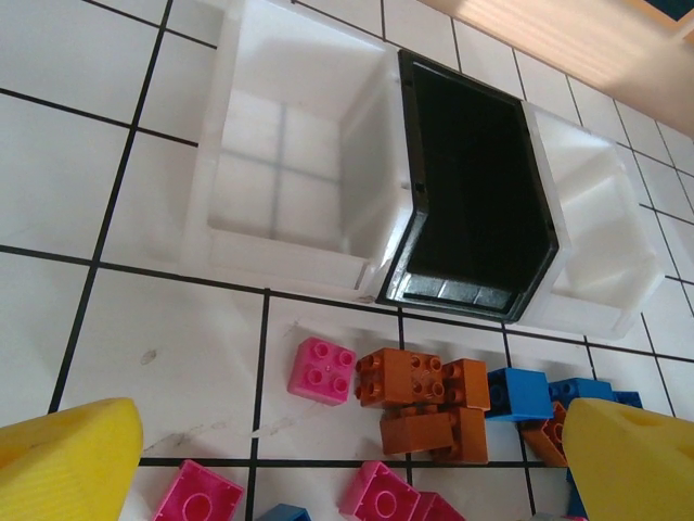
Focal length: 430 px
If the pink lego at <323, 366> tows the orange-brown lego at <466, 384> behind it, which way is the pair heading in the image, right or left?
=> left
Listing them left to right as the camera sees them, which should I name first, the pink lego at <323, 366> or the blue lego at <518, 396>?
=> the pink lego
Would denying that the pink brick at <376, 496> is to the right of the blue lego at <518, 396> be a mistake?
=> no
